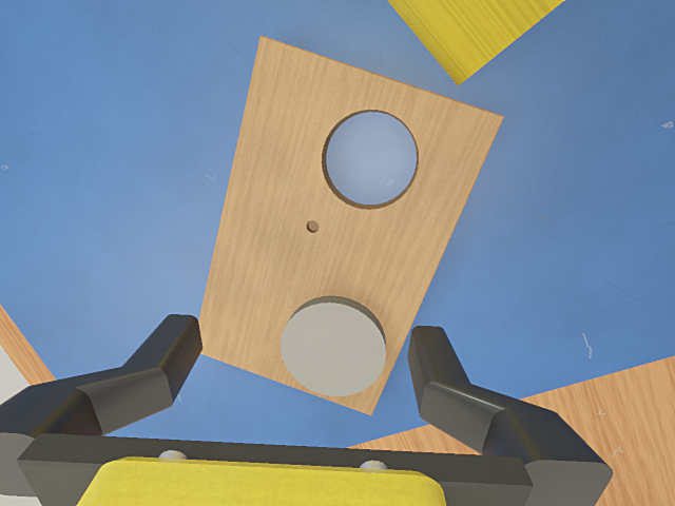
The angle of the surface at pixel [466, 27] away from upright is 0 deg.
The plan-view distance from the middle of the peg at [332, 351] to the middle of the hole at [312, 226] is 51 mm.
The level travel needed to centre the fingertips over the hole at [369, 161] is 53 mm.
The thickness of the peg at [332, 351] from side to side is 43 mm.
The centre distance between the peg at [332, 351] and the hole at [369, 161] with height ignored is 75 mm.
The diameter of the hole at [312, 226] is 5 mm.
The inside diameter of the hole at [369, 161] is 35 mm.
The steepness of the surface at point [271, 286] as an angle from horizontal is 0 deg.
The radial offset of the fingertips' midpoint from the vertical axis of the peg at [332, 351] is 24 mm.
